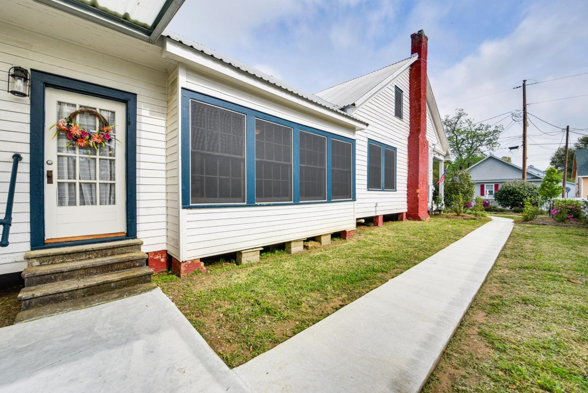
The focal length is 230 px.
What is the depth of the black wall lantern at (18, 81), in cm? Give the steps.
Edges: (18, 66), (18, 96)
Actual size ≈ 35.7 cm
Size in the image = 96 - 66 = 30 px
Distance from the camera = focal length × actual size / size in the image = 230 × 35.7 / 30 = 273.7 cm
